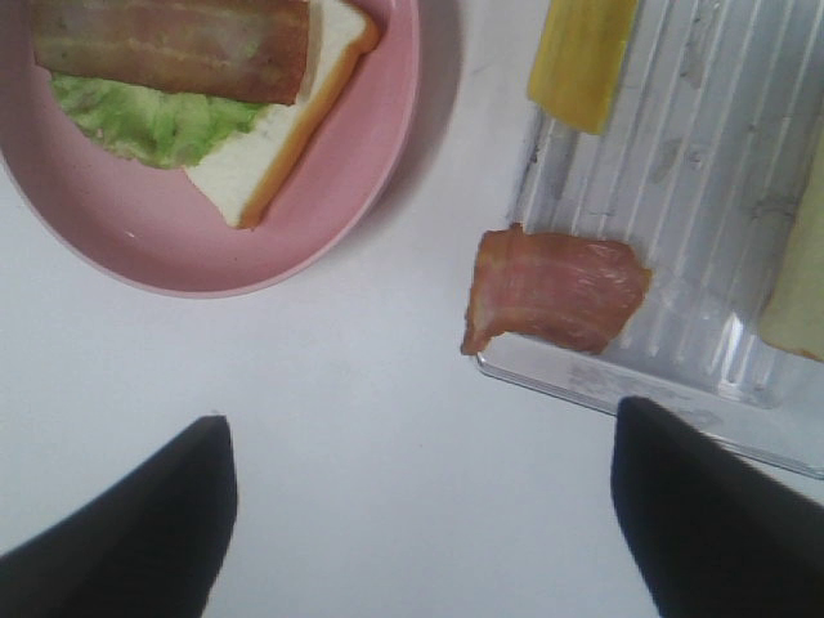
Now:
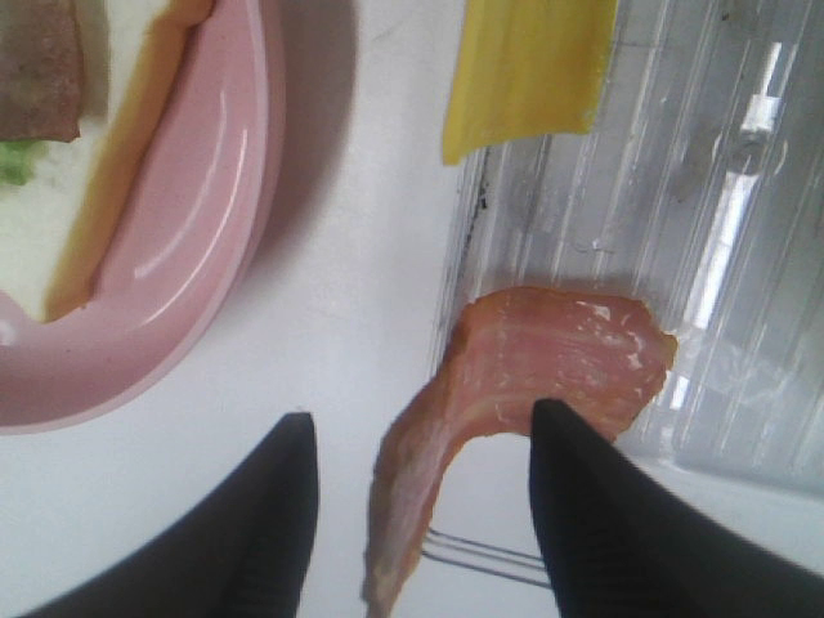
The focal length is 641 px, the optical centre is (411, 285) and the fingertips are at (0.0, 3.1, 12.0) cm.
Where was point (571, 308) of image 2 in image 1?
[582, 249]
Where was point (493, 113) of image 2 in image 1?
[549, 96]
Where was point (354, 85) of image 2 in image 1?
[455, 99]
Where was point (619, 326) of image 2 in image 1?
[613, 262]
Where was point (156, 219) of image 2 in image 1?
[315, 174]
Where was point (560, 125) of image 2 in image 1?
[584, 126]
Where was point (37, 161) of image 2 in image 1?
[259, 120]
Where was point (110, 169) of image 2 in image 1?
[301, 130]
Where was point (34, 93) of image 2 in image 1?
[274, 75]
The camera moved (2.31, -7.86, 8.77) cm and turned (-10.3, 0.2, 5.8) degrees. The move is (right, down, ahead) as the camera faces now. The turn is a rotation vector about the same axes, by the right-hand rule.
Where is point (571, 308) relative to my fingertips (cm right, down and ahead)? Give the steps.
Same point in image 1: (582, 249)
Lens distortion: small
Without the rotation = (582, 249) rotated by (10.3, -0.2, -5.8) degrees = (574, 113)
Shift in y = 113 - 308 = -195 px
Pixels from centre = 113 - 285 = -172 px
Depth = (focal length × move down - pixels from centre × move ahead) / shift = (641 × (-7.86) - (-172) × 8.77) / (-195) = (-5038.26 - (-1508.44)) / (-195) = -3529.82 / (-195) = 18.1 cm
Right of the camera = (x - centre x) × depth / focal length = (571 - 411) × 18.1 / 641 = 4.5 cm
Down from the camera = (y - centre y) × depth / focal length = (308 - 285) × 18.1 / 641 = 0.6 cm
Offset = (right, down, depth) - fingertips = (4.5, 0.6, 18.1) - (0.0, 3.1, 12.0) = (4.5, -2.5, 6.1) cm
Would closing now pinch that exact spot? no
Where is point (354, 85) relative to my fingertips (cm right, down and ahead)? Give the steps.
Same point in image 1: (455, 99)
Lens distortion: small
Without the rotation = (455, 99) rotated by (10.3, -0.2, -5.8) degrees = (429, -38)
Shift in y = -38 - 85 = -123 px
Pixels from centre = -38 - 285 = -323 px
Depth = (focal length × move down - pixels from centre × move ahead) / shift = (641 × (-7.86) - (-323) × 8.77) / (-123) = (-5038.26 - (-2832.71)) / (-123) = -2205.55 / (-123) = 17.9 cm
Right of the camera = (x - centre x) × depth / focal length = (354 - 411) × 17.9 / 641 = -1.6 cm
Down from the camera = (y - centre y) × depth / focal length = (85 - 285) × 17.9 / 641 = -5.6 cm
Offset = (right, down, depth) - fingertips = (-1.6, -5.6, 17.9) - (0.0, 3.1, 12.0) = (-1.6, -8.7, 5.9) cm
Would closing now pinch that exact spot? no
